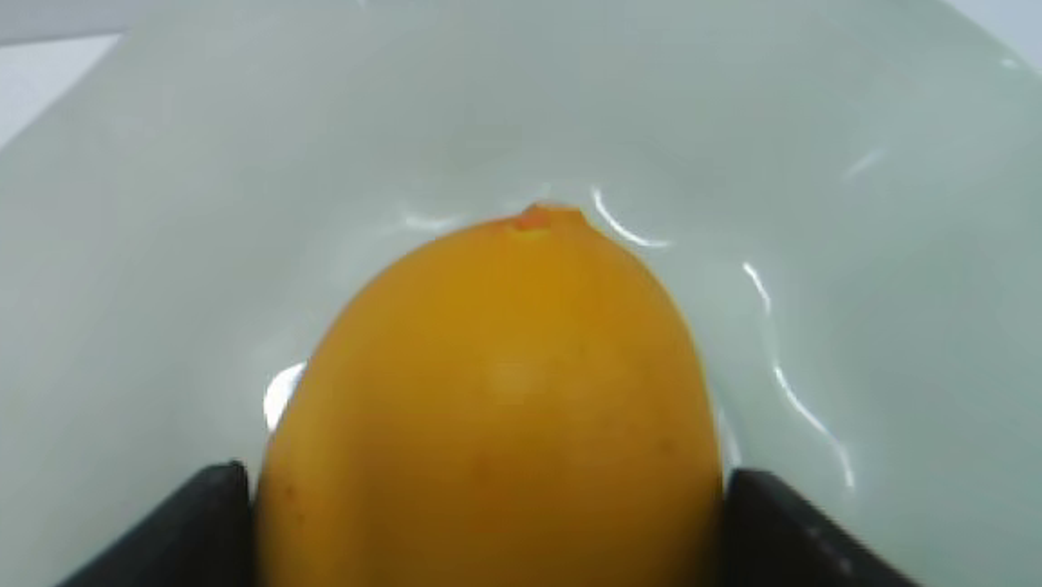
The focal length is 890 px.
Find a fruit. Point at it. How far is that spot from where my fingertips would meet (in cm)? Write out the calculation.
Where the fingertips would meet: at (484, 559), depth ≈ 12.0 cm
Fruit: at (490, 492), depth ≈ 9.5 cm
Ahead = object depth − fingertip depth = 9.5 − 12.0 = -2.5 cm
Right of the fingertips ≈ 0.0 cm
Down from the fingertips ≈ -1.4 cm
Total distance = √(ahead² + right² + down²) = √((-2.5)² + 0.0² + (-1.4)²) = 2.9 cm
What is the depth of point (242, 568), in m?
0.114
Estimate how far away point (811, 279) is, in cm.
18.0
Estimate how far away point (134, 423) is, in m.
0.155
